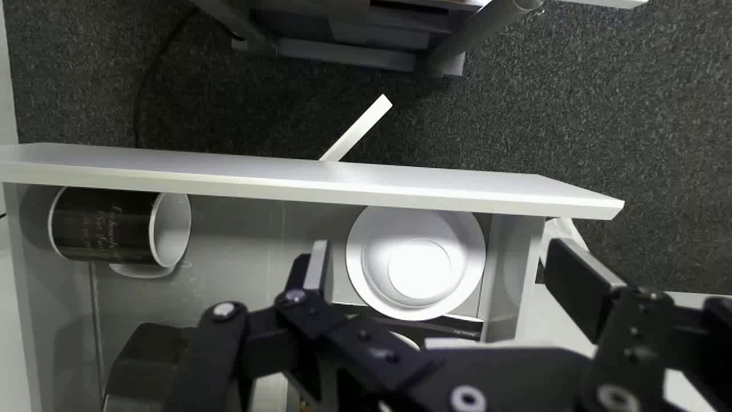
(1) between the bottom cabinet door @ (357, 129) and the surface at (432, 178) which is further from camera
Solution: the bottom cabinet door @ (357, 129)
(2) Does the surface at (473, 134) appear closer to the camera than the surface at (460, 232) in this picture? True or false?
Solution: false
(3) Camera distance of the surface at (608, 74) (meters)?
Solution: ~1.114 m
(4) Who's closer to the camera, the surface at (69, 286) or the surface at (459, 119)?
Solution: the surface at (69, 286)
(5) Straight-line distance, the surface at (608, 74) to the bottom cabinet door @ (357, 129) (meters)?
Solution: ~0.969 m
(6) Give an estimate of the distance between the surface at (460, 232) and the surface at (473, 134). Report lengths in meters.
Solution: ~0.763 m
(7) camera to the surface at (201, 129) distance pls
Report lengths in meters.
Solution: ~1.128 m
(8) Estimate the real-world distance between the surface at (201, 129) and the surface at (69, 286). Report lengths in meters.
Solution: ~0.748 m
